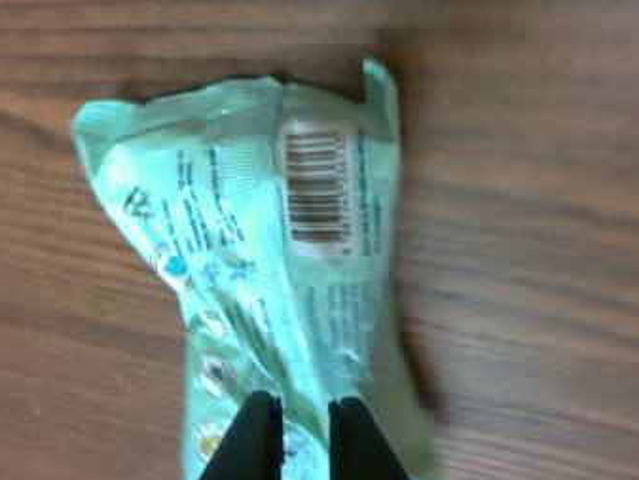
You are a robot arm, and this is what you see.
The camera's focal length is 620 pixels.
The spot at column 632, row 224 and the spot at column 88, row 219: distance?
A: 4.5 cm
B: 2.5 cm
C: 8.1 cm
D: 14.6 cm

D

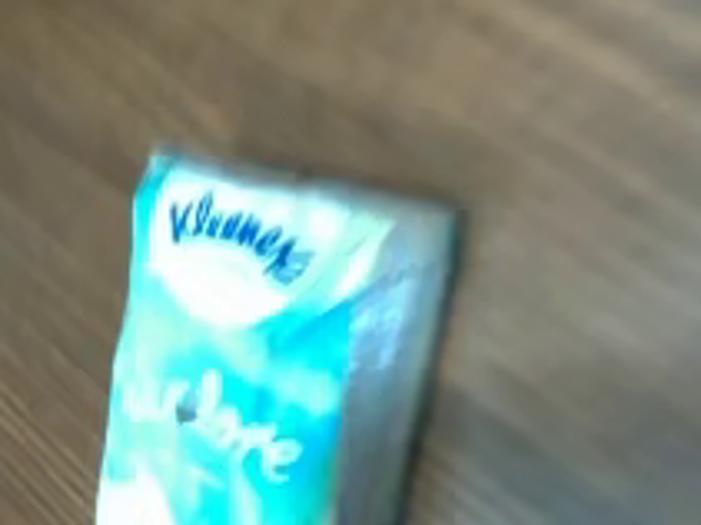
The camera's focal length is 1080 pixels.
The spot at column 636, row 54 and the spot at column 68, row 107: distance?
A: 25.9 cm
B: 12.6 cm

B

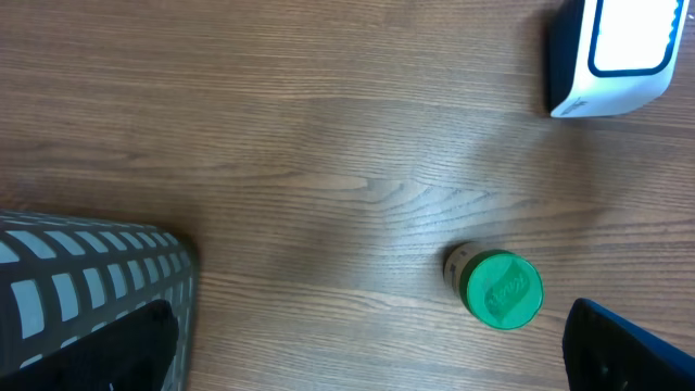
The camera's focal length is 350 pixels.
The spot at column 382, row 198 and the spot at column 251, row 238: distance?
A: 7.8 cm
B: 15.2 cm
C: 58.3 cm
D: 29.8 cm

B

